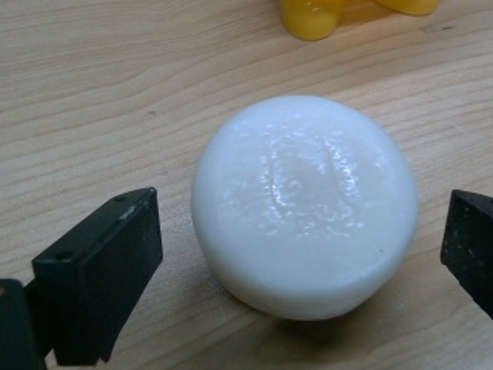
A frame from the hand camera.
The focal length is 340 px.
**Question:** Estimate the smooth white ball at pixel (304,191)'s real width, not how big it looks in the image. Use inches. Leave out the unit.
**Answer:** 2.5

